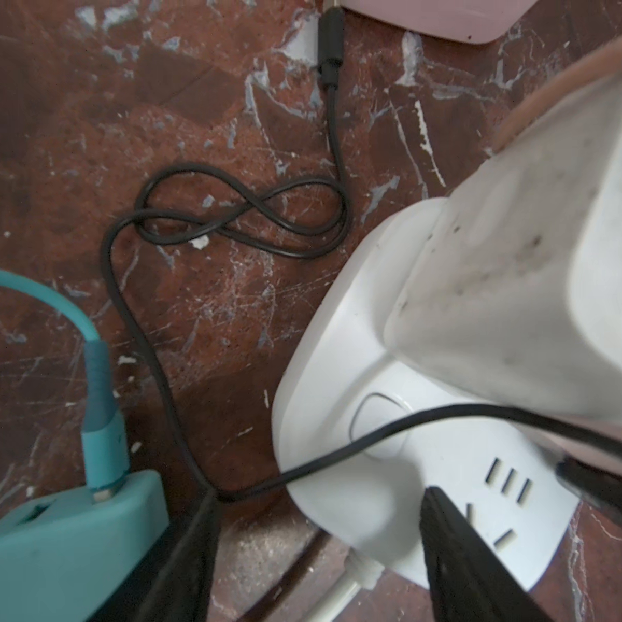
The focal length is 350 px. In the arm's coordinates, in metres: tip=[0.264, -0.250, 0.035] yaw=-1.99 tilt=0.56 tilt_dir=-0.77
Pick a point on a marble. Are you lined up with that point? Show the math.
Marble: at (6, 124)
Where the gripper would land: (316, 511)
Error right in the picture ≈ -0.090 m
Error up in the picture ≈ 0.103 m
Picture right, in the arm's axes = (cos(yaw), sin(yaw)) = (cos(-1.99), sin(-1.99)) = (-0.407, -0.913)
Picture up, in the arm's axes = (-sin(yaw), cos(yaw)) = (0.913, -0.407)
Move = error right × picture right + error up × picture up = -0.090 × (-0.407, -0.913) + 0.103 × (0.913, -0.407) = (0.131, 0.040) m
New position = tip + move = (0.264, -0.250) + (0.131, 0.040) = (0.395, -0.210) m
Distance to move = √(0.131² + 0.040²) = 0.137 m
Lined up (within 0.02 m)? 0.137 ≥ 0.02, so no
